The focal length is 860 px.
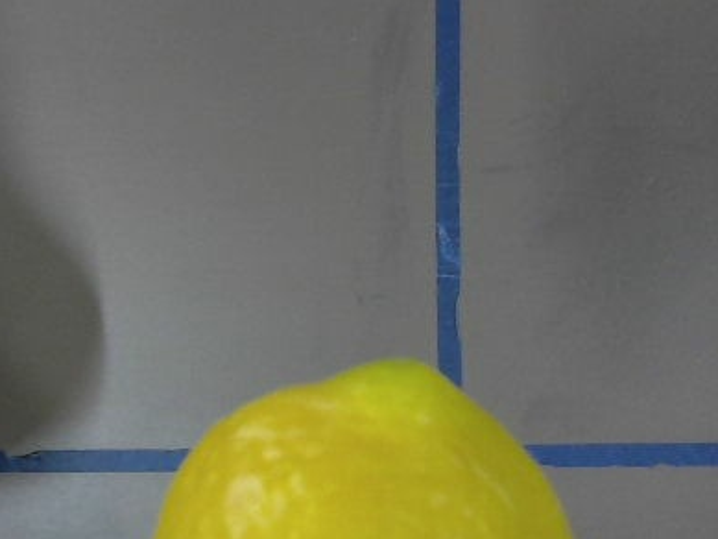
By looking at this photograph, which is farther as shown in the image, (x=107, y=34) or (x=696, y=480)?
(x=696, y=480)

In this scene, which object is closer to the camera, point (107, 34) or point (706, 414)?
point (107, 34)

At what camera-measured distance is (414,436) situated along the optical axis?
137 mm

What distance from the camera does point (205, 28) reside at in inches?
13.39

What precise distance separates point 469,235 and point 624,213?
0.062 meters

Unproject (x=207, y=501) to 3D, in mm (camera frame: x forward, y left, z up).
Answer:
(129, 23, -35)

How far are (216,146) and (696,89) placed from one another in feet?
0.626

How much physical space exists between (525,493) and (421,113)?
0.230m

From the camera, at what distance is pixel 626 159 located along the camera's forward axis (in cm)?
35.3

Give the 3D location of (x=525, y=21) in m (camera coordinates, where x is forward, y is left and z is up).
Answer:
(0.345, -0.065, 0.097)

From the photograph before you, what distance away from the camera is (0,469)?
14.11 inches

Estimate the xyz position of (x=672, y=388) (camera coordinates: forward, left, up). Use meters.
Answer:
(0.365, -0.128, -0.049)

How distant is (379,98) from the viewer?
34.6 cm

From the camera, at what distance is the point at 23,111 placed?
1.118 ft

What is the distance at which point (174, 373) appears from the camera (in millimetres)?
356

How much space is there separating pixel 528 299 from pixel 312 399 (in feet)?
0.752

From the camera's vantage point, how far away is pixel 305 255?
35.2cm

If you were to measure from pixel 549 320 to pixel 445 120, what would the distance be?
0.092 meters

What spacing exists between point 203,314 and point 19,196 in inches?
3.57

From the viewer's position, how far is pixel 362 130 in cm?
34.7
